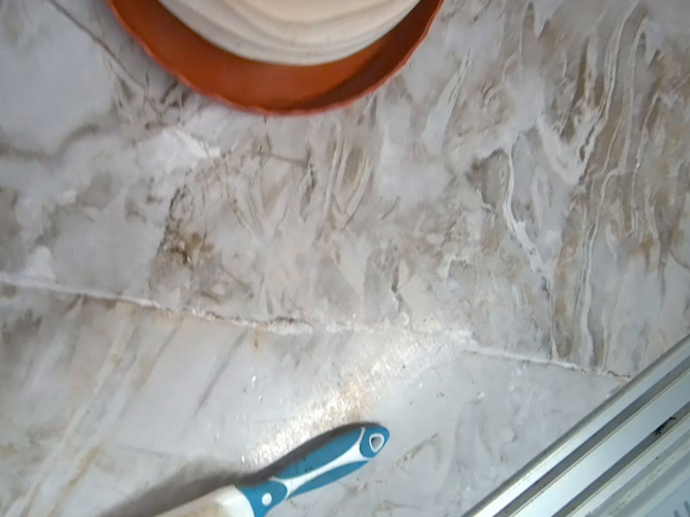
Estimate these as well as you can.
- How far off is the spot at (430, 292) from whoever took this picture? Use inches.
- 11.6 in.
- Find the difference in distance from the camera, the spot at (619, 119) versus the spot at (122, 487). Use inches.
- 6.3 in.
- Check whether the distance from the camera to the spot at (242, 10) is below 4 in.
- No.
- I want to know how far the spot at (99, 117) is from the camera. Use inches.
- 8.5 in.
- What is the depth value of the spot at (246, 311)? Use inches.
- 9.6 in.
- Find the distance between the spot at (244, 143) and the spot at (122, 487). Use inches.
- 8.1 in.
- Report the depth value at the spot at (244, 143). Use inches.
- 9.9 in.
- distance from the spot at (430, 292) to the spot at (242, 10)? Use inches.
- 7.6 in.
